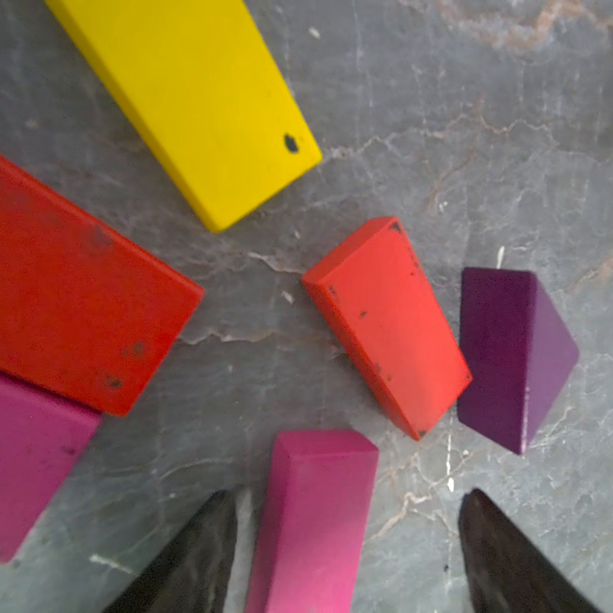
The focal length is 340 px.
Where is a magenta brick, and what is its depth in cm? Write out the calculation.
Pixel: (323, 463)
Endpoints: (262, 515), (364, 533)
Apparent span = √((364 − 262)² + (533 − 515)²) = 104 px
Physical span ≈ 3.1 cm
Depth = focal length × physical span ÷ apparent span = 340 × 3.1 ÷ 104 = 10.1 cm
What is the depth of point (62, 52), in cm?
6.8
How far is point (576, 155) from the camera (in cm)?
15.4
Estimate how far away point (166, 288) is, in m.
0.069
